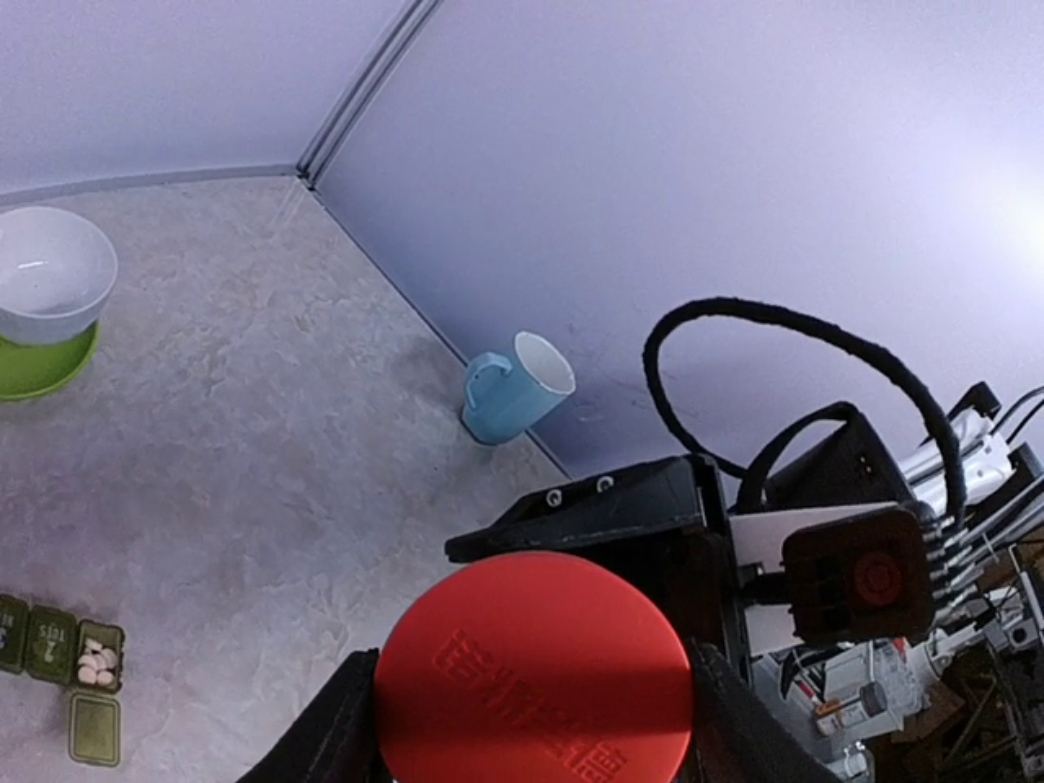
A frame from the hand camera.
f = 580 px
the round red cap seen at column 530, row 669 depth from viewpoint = 7.9 cm
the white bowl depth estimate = 33.1 cm
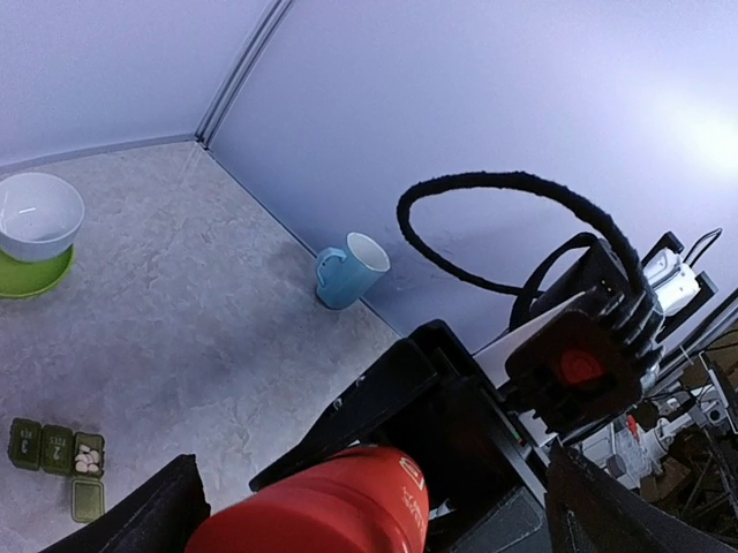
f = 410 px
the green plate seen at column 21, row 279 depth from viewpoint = 33.2 cm
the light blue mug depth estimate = 60.4 cm
